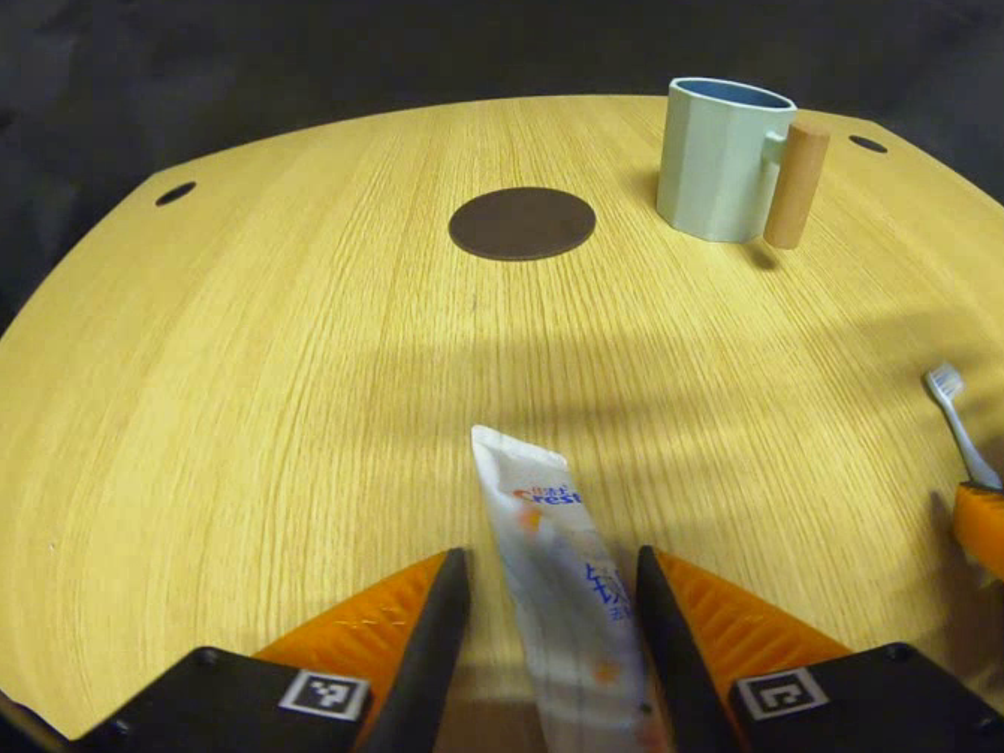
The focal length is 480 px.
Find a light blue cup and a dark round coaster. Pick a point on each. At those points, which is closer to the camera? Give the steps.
Light blue cup: pixel (715, 162), depth: about 24.2 cm
Dark round coaster: pixel (519, 223), depth: about 29.5 cm
Compare the depths: 24.2 < 29.5
Closer to the camera: light blue cup
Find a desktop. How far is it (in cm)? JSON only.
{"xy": [219, 382], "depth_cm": 21.2}
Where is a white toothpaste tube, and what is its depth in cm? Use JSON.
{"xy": [570, 622], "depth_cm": 12.1}
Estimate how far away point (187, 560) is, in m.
0.145
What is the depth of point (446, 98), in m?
0.483
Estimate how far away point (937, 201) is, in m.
0.362
